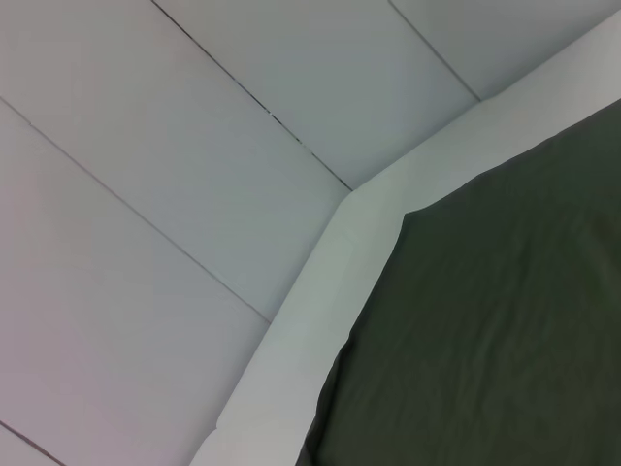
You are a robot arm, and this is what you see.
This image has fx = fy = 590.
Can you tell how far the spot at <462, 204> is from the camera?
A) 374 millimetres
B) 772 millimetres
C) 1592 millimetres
B) 772 millimetres

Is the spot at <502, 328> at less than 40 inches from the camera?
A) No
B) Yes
B) Yes

